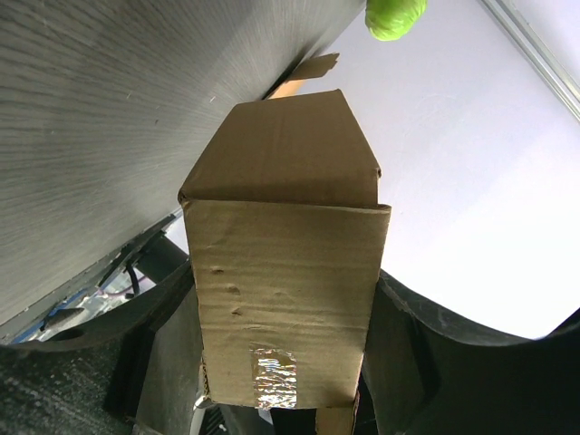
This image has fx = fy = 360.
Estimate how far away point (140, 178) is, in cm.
23.2
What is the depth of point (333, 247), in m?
0.101
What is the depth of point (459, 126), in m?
0.807
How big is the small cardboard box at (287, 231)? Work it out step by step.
True size ≈ 13.2 cm
Opposite edges: (268, 99), (314, 407)
Size in the image = √((314 − 268)² + (407 − 99)²) = 311 px
